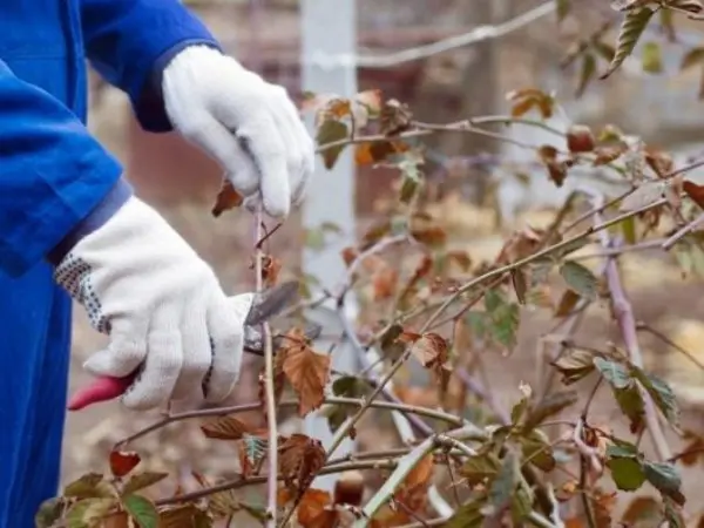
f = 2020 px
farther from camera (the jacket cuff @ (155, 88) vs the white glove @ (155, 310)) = jacket cuff
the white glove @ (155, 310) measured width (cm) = 12
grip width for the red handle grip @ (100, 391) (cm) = 2
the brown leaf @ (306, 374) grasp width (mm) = 33
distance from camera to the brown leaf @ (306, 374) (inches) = 63
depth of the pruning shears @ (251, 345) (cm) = 165
